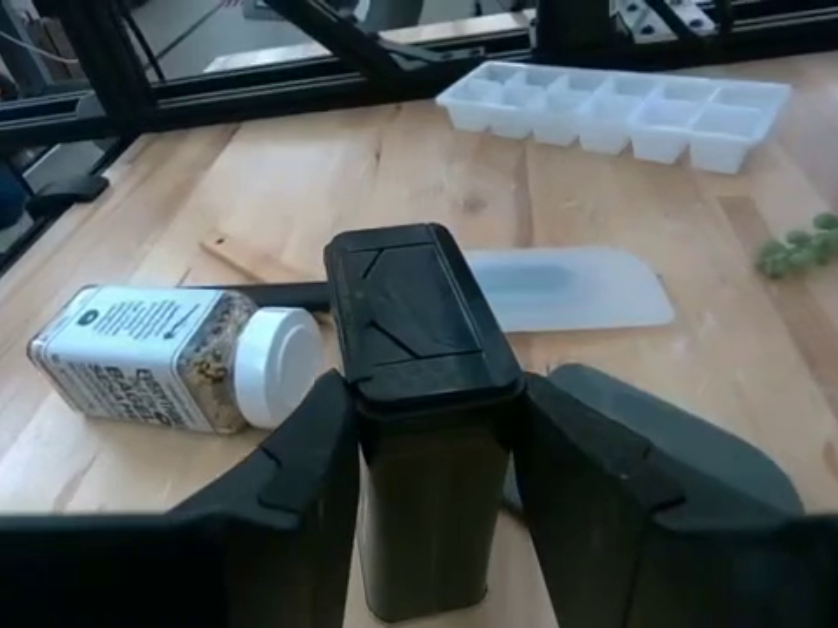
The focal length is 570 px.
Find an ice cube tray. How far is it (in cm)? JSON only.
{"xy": [669, 114], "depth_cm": 31.2}
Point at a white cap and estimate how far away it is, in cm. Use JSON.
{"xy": [281, 351], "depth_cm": 19.8}
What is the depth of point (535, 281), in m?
0.24
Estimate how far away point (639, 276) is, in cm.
24.2
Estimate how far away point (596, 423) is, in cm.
8.4
